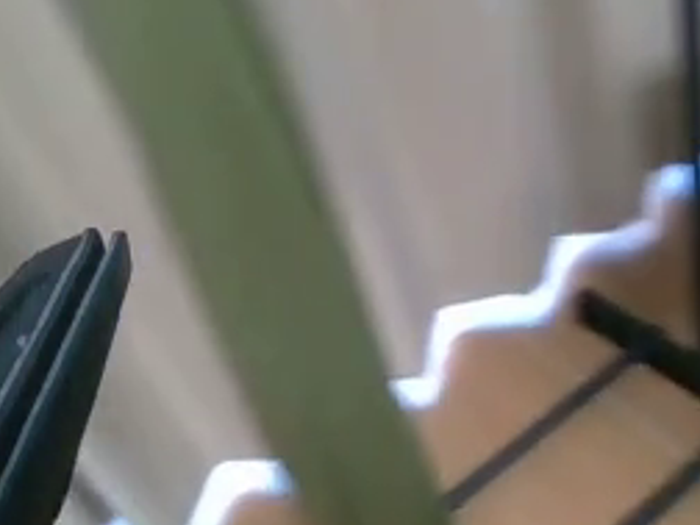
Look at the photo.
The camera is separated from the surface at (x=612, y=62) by 102 cm.
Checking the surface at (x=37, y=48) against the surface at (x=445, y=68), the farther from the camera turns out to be the surface at (x=445, y=68).
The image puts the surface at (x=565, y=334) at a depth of 113 cm.
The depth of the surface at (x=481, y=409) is 107 cm.
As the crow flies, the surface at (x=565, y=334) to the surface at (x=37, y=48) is 71 cm.
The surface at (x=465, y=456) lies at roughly 103 cm from the camera.
